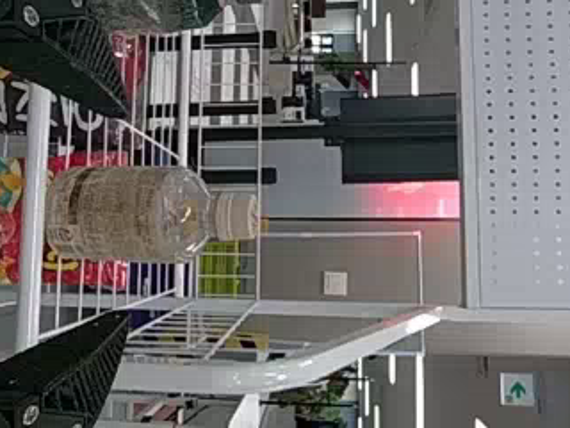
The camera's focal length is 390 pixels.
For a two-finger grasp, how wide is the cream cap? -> 0.025m
